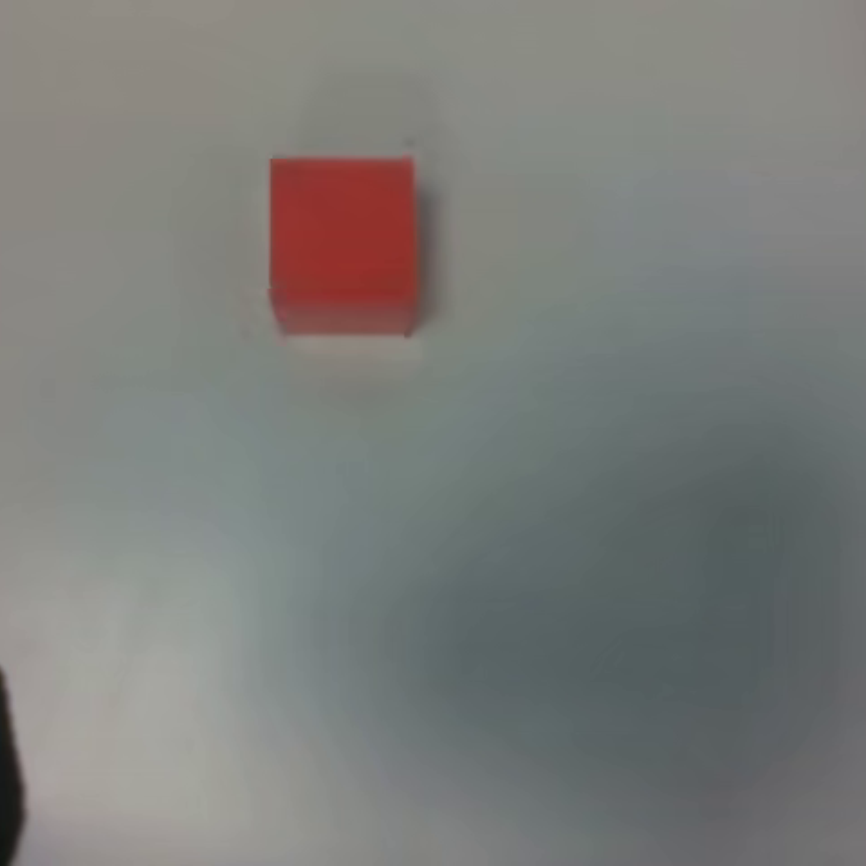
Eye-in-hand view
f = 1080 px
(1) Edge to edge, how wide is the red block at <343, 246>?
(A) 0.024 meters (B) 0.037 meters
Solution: B
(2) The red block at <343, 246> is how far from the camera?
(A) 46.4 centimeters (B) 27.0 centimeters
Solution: B
